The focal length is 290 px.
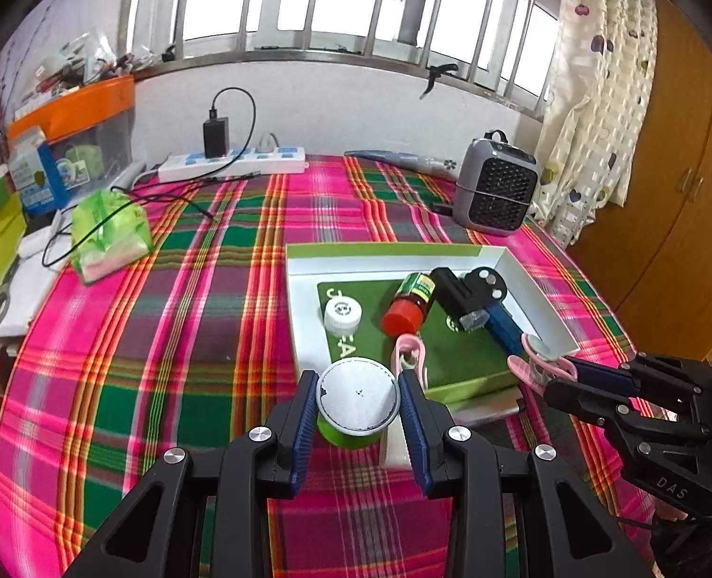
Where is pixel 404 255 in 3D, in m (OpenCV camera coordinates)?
(0.047, -0.032, 0.276)

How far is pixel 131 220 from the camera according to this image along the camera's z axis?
0.806 ft

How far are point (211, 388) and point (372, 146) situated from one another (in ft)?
2.12

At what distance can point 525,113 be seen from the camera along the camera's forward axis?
2.114ft

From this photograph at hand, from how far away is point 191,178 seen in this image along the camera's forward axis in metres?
0.40

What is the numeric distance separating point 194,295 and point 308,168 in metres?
0.33

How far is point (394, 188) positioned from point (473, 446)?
438mm

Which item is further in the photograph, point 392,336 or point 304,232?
point 304,232

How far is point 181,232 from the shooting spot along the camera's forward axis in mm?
292

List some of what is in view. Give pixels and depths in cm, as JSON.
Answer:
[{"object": "green box", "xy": [537, 289], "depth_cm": 25.7}, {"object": "foil lid", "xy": [358, 402], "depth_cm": 10.6}]

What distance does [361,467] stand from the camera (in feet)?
0.50

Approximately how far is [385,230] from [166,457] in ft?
1.06

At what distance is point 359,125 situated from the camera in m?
0.61

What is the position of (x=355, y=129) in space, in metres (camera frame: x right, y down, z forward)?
(-0.002, -0.375, 0.611)

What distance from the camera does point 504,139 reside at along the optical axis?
0.35 metres

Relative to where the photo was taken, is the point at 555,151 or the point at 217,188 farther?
the point at 555,151

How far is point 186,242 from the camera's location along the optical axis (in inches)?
10.97

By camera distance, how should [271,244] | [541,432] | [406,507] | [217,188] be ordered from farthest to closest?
[217,188] > [271,244] > [541,432] > [406,507]
